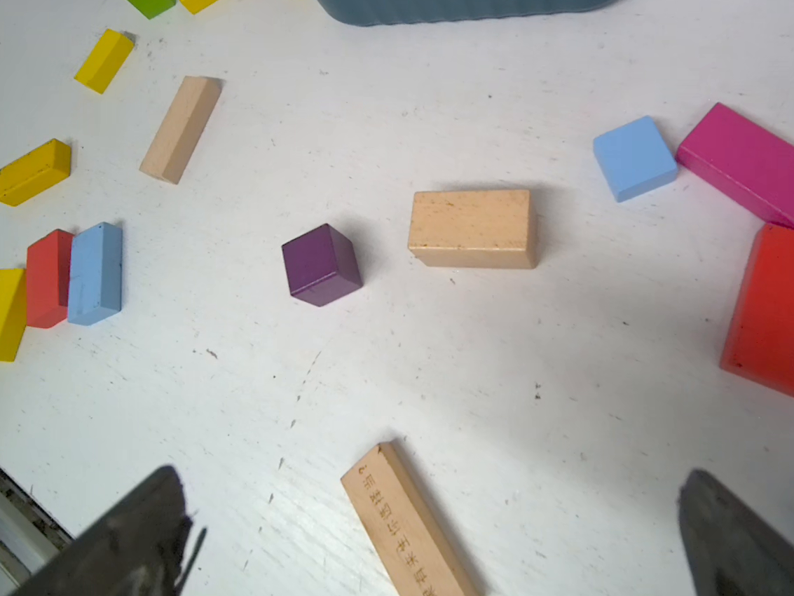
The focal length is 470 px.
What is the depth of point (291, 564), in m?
0.23
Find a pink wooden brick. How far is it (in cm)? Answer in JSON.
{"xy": [758, 165], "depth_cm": 21.1}
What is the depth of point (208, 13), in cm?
39.5
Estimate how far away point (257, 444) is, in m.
0.26
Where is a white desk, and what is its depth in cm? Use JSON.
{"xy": [558, 29], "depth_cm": 28.5}
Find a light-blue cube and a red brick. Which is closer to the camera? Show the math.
Light-blue cube: pixel (633, 156), depth ≈ 23.1 cm
Red brick: pixel (49, 277), depth ≈ 32.7 cm
Comparison: 23.1 < 32.7
Closer: light-blue cube
